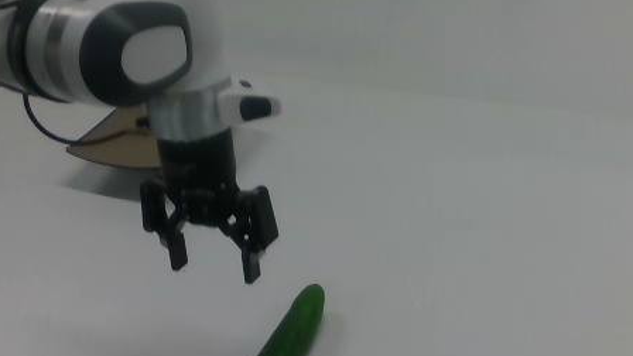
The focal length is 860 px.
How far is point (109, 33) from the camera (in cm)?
69.9
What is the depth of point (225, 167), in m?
0.84
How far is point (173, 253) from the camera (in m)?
0.91
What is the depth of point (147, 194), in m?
0.90
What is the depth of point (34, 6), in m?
0.75
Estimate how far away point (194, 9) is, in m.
0.77
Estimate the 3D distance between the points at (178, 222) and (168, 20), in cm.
24.2
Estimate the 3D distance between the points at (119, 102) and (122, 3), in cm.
8.3
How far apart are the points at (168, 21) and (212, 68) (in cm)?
8.4
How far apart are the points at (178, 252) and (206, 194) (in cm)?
9.7
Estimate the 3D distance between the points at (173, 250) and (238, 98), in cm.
19.9
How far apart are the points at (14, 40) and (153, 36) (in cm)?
12.7
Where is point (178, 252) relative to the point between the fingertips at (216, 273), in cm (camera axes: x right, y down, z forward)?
-4.2, -2.1, 0.9
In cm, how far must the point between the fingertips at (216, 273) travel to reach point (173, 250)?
5.2
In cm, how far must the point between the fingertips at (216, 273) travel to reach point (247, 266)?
5.5
